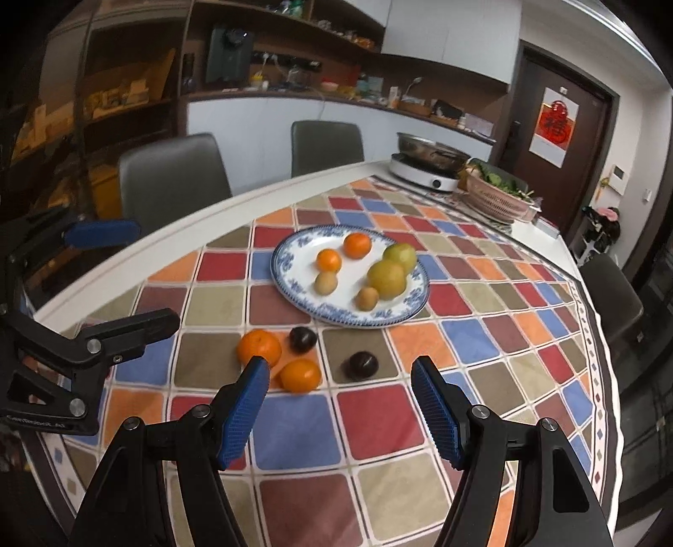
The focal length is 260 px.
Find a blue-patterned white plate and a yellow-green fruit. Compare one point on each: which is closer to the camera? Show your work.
Blue-patterned white plate: at (293, 259), depth ≈ 34.9 cm
Yellow-green fruit: at (386, 276), depth ≈ 30.0 cm
Comparison: 30.0 < 34.9
Closer to the camera: yellow-green fruit
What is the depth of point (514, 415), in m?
0.22
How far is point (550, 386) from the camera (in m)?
0.25
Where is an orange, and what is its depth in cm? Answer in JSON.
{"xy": [260, 342], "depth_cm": 21.3}
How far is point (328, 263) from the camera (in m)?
0.33
